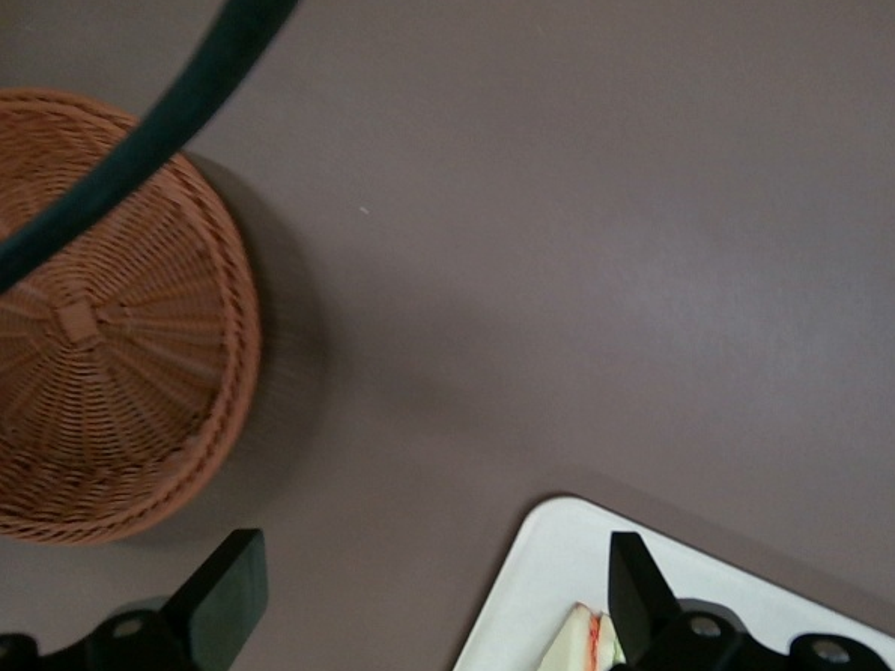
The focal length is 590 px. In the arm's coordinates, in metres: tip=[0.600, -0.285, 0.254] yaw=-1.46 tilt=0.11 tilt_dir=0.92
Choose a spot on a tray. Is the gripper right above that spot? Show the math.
Tray: at (527, 616)
Going straight down, the gripper lands at: (494, 393)
Gap right in the picture: about 0.023 m
Gap up in the picture: about -0.165 m
Picture right, in the arm's axes = (cos(yaw), sin(yaw)) = (cos(-1.46), sin(-1.46)) = (0.111, -0.994)
Picture up, in the arm's axes = (-sin(yaw), cos(yaw)) = (0.994, 0.111)
Move = gap right * picture right + gap up * picture up = 0.023 * (0.111, -0.994) + (-0.165) * (0.994, 0.111) = (-0.161, -0.041) m
Goal = tip + move = (0.600, -0.285) + (-0.161, -0.041) = (0.439, -0.326) m
Distance to move = sqrt((-0.161)^2 + (-0.041)^2) = 0.166 m
Lined up (within 0.02 m)? 0.166 >= 0.02, so no
